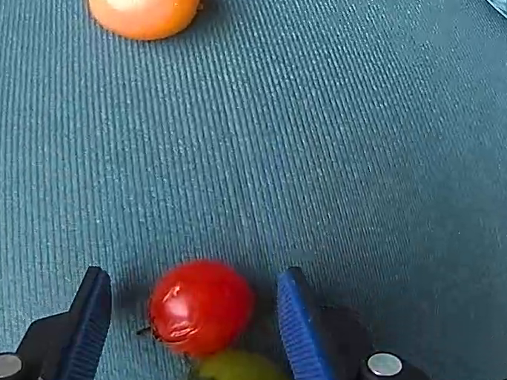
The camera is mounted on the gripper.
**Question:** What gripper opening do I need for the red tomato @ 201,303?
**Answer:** My estimate is 2.5 cm.

